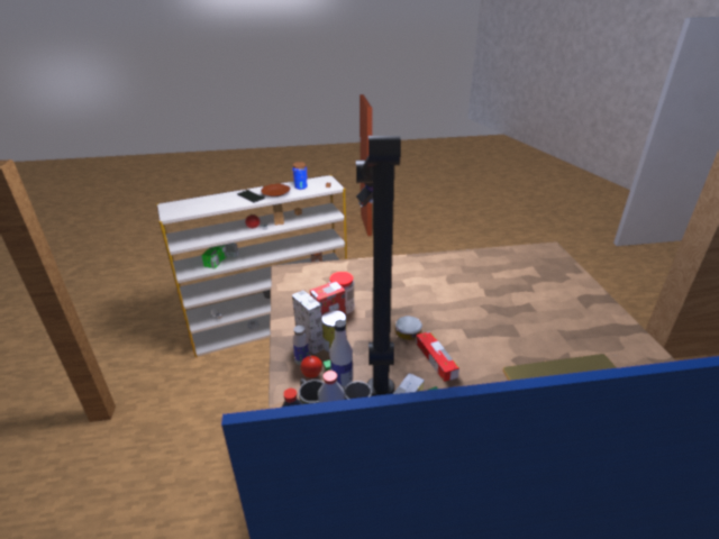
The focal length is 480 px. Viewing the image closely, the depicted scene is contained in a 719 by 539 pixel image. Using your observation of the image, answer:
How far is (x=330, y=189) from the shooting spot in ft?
7.98

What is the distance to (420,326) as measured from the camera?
4.872ft

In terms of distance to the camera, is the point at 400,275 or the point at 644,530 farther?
the point at 400,275

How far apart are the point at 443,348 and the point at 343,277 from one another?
0.39 metres

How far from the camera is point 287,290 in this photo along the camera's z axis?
1.72 m

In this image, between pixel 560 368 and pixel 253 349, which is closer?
pixel 560 368

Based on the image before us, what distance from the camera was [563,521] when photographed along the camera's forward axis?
0.97 m

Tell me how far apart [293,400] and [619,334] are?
1058 millimetres

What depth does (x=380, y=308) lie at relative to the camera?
1.13 metres

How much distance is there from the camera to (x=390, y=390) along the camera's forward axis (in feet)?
4.15

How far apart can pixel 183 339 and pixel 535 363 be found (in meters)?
2.02

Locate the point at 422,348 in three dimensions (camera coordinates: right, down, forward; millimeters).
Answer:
(189, 236, 1423)

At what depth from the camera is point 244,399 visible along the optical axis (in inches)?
92.02

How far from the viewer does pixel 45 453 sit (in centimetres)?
209.1

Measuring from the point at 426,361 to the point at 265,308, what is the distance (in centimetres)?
144.6

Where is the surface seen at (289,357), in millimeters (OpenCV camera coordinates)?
(-209, 263, 1424)

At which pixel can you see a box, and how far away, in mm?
(309, 319), 1359 mm

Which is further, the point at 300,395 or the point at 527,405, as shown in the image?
the point at 300,395

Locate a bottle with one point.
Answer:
(342,355)

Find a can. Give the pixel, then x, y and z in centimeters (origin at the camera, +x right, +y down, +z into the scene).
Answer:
(408, 328), at (15.1, 18.2, 147.7)
